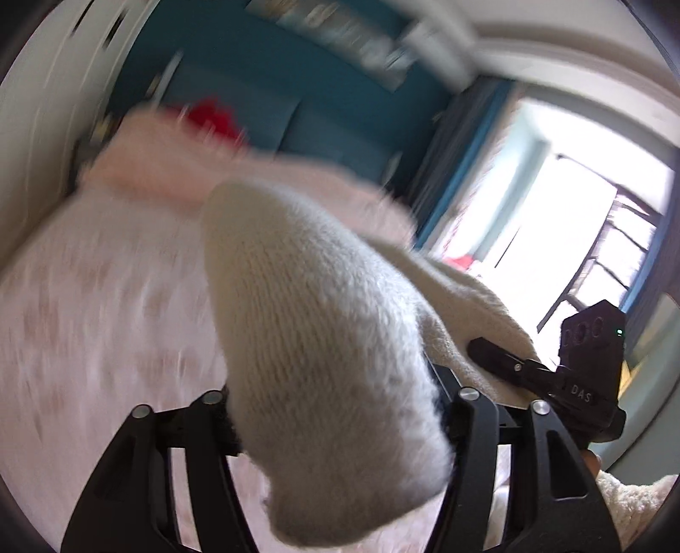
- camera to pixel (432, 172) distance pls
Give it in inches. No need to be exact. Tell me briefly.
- The camera sees pixel (432, 172) at a depth of 87 inches.
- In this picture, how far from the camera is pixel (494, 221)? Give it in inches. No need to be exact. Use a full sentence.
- The estimated depth of pixel (494, 221) from the camera is 97 inches.
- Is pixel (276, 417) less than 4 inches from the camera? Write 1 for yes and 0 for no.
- 1
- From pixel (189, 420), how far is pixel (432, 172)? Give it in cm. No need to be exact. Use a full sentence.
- In the real scene, pixel (189, 420) and pixel (432, 172) are separated by 254 centimetres, point to point.
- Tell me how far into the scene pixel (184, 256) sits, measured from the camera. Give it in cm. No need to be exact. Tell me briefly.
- Pixel (184, 256) sits 55 centimetres from the camera.
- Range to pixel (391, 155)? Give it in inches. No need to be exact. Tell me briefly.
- The distance from the camera to pixel (391, 155) is 85 inches.
